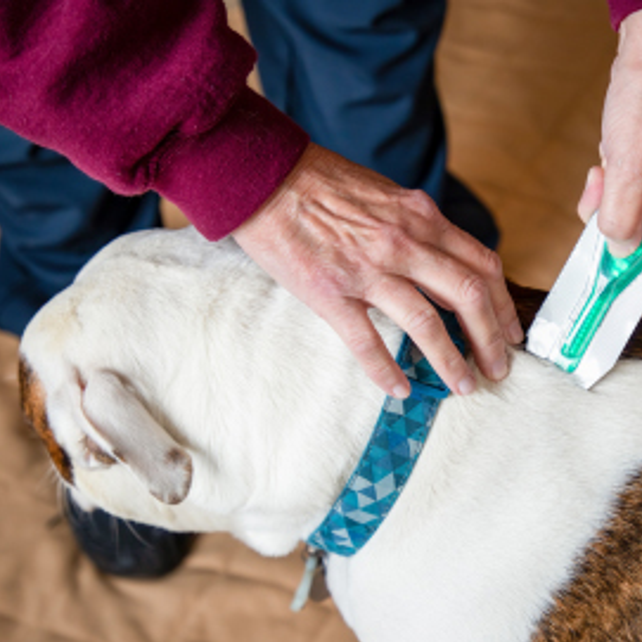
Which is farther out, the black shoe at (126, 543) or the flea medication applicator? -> the black shoe
